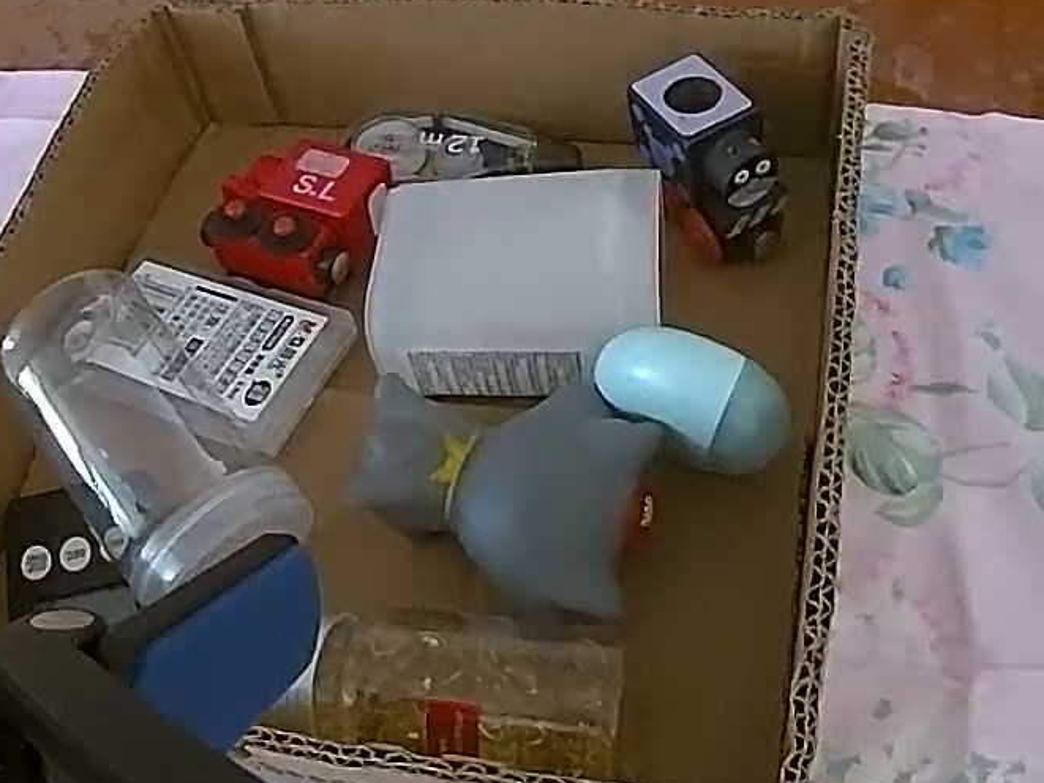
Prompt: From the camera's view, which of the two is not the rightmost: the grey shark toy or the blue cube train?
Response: the grey shark toy

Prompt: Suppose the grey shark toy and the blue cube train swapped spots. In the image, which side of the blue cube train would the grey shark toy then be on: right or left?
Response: right

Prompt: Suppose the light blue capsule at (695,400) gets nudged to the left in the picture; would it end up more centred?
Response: yes

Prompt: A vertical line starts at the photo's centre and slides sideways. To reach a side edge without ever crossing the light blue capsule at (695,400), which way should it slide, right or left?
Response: left

